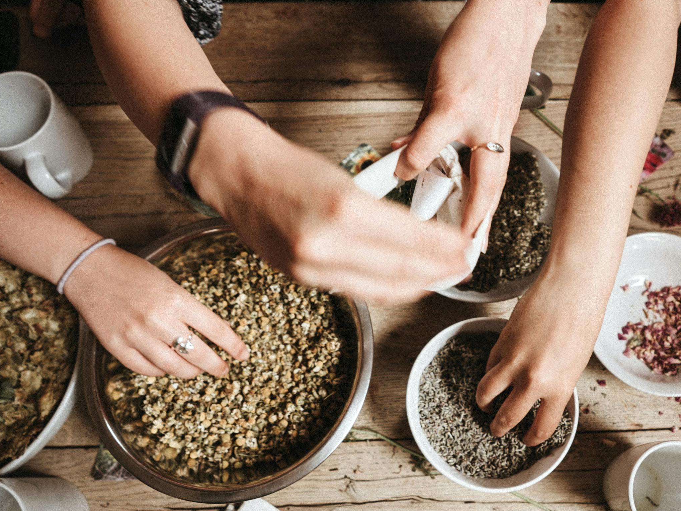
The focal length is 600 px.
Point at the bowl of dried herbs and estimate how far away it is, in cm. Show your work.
Location: (253, 393)
Opposite edges: (129, 471), (342, 296)
Span in pixels = √((342 − 129)² + (471 − 296)²) = 276 px
Physical span ≈ 25.4 cm
Depth = focal length × physical span / span in pixels = 600 × 25.4 / 276 = 55.2 cm
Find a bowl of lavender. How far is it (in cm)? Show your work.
Location: (468, 423)
Opposite edges: (426, 345), (525, 486)
Span in pixels = √((525 − 426)² + (486 − 345)²) = 172 px
Physical span ≈ 16.1 cm
Depth = focal length × physical span / span in pixels = 600 × 16.1 / 172 = 56.2 cm
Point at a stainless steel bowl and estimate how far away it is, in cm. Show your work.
Location: (196, 488)
Opposite edges: (84, 391), (360, 411)
Span in pixels = √((360 − 84)² + (411 − 391)²) = 277 px
Physical span ≈ 23.6 cm
Depth = focal length × physical span / span in pixels = 600 × 23.6 / 277 = 51.1 cm
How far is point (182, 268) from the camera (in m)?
0.595
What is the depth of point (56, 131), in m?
0.580
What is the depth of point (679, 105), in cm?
68.6
